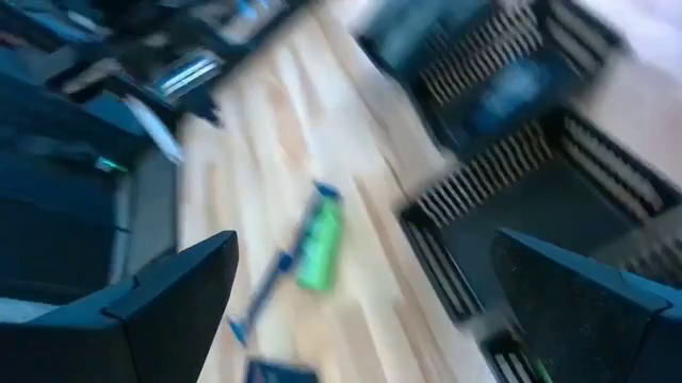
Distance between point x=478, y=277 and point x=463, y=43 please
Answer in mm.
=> 239
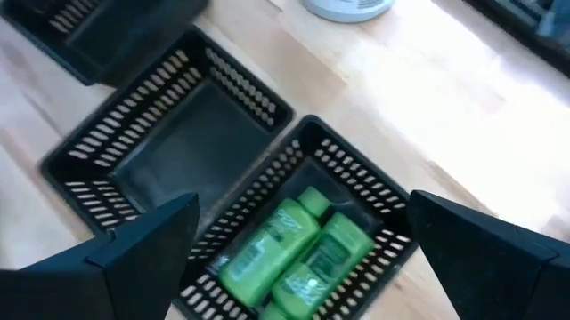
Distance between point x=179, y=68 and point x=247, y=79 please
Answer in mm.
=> 65
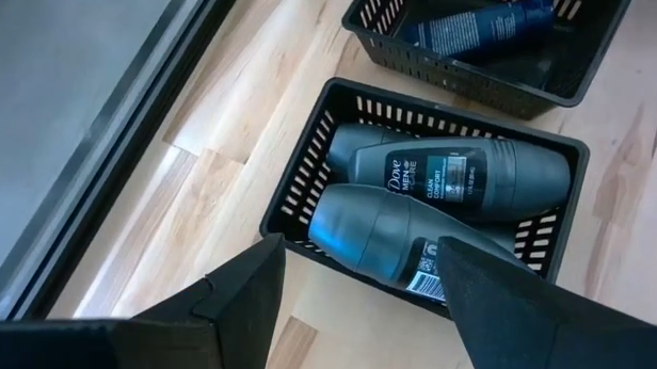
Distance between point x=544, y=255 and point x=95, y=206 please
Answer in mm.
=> 357
